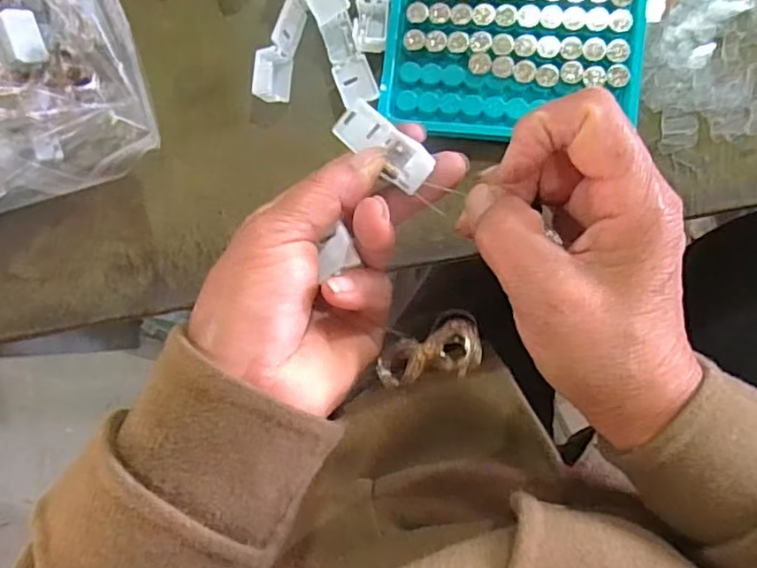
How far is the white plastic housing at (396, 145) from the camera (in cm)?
25.5
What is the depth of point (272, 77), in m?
0.325
